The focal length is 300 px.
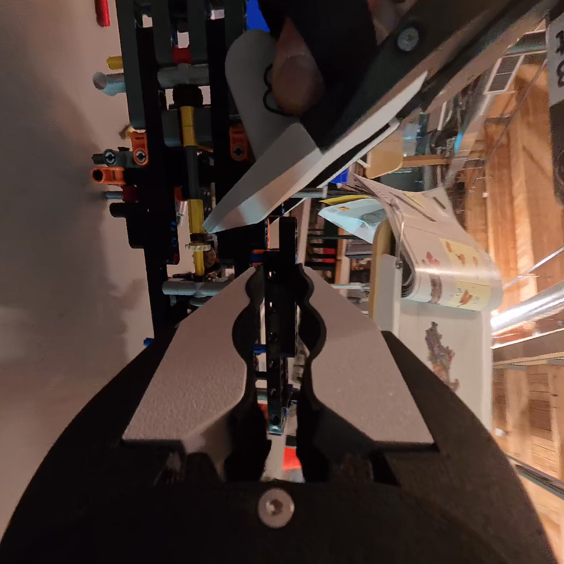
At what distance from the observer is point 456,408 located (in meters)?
0.070

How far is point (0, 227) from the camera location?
123mm

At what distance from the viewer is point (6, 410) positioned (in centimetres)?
12.4

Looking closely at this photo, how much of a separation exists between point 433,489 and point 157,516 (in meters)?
0.048

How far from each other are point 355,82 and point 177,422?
0.110m

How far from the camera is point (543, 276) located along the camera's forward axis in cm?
412.2

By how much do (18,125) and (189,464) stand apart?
0.155 meters

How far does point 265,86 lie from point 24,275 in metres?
0.129

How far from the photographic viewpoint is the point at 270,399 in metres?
0.164

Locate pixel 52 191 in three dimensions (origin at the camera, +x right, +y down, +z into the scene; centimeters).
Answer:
(-10.8, -4.2, 14.3)

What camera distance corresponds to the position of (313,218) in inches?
151.97

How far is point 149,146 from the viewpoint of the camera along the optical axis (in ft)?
0.470

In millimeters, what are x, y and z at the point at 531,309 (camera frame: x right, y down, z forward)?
(2739, 314, 3375)

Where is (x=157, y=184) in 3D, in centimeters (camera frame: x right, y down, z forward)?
(-6.0, -4.6, 14.8)

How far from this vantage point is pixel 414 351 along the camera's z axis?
0.371m

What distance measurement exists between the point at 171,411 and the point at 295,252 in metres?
0.097

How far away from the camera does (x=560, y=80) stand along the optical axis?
13.0cm
